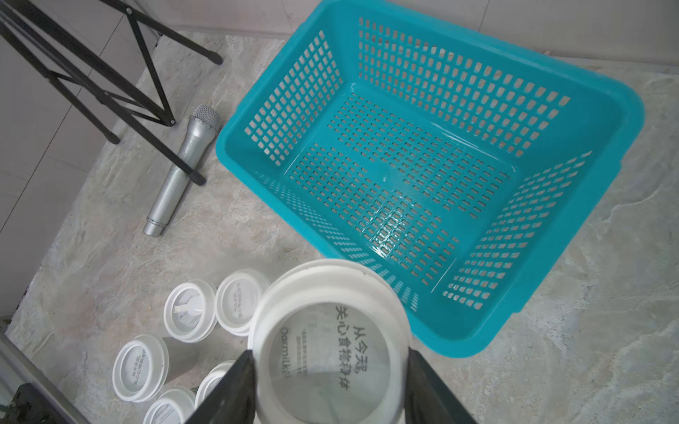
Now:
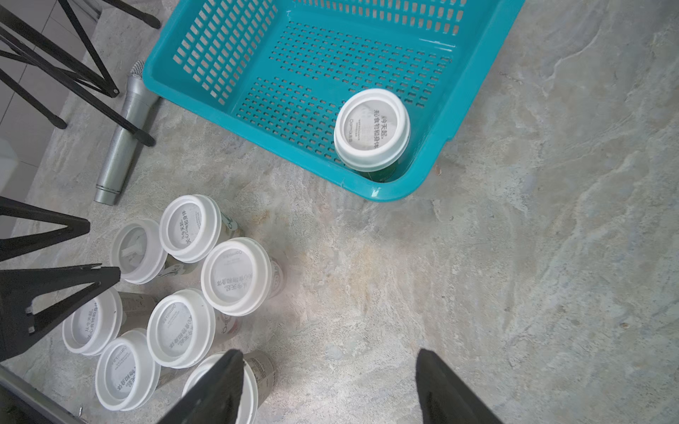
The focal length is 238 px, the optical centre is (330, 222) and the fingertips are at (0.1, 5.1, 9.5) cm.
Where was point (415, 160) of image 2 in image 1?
[482, 324]
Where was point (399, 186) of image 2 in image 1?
[462, 348]
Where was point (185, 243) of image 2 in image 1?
[237, 318]
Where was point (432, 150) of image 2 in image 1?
[502, 315]
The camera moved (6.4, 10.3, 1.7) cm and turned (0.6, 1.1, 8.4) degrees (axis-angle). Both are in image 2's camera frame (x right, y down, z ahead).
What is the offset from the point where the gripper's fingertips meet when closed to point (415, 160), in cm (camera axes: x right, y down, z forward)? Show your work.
Same point in image 1: (482, 324)
Lens distortion: small, but non-square pixels can throw off triangulation
Estimated depth ~ 17.6 cm
Right of the camera ~ 6.3 cm
Down from the camera ~ -4.3 cm
From the fingertips = (right, down, depth) - fingertips = (6.3, -4.3, 17.6) - (0.1, 5.1, 9.5) = (6.2, -9.4, 8.1) cm
Between the fingers? no
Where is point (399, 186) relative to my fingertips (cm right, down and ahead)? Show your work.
Same point in image 1: (462, 348)
Lens distortion: small, but non-square pixels can throw off triangulation
Estimated depth ~ 17.5 cm
Right of the camera ~ 5.1 cm
Down from the camera ~ -2.4 cm
From the fingertips = (right, down, depth) - fingertips = (5.1, -2.4, 17.5) - (0.1, 5.1, 9.5) = (5.0, -7.5, 8.0) cm
Between the fingers? no
